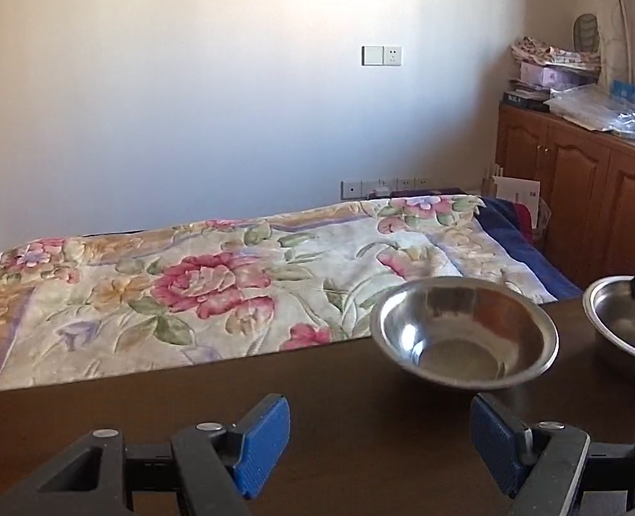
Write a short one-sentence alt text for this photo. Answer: A robot gripper reaches over a dark table with shiny metal bowls, in front of a surface draped with a floral cover.
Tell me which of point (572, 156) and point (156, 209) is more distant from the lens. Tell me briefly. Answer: Farther: point (156, 209)
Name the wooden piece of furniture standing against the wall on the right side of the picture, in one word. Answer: Cabinet
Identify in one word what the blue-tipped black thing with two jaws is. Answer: Gripper
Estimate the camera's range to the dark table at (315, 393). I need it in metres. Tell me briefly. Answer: Approximately 0.32 metres.
